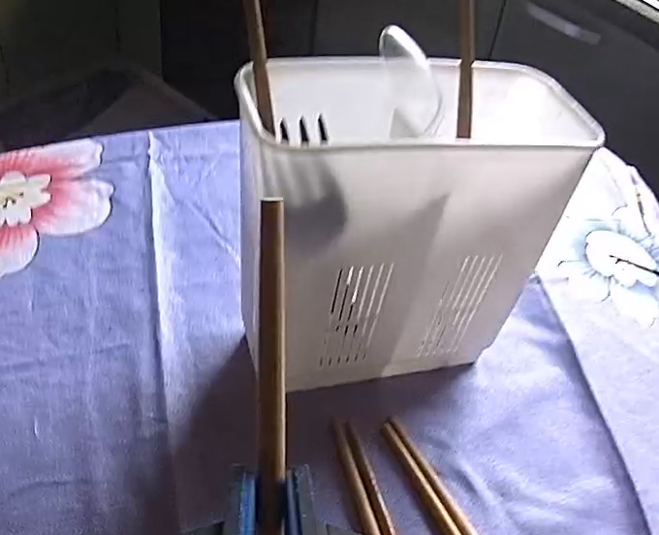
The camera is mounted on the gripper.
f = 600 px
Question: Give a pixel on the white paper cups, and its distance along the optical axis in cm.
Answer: not in view

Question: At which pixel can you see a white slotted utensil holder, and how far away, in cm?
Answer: (368,219), 22.6 centimeters

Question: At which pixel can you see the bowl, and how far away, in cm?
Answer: not in the image

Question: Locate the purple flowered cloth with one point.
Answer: (39,384)

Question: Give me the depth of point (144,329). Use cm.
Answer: about 33.0 centimeters

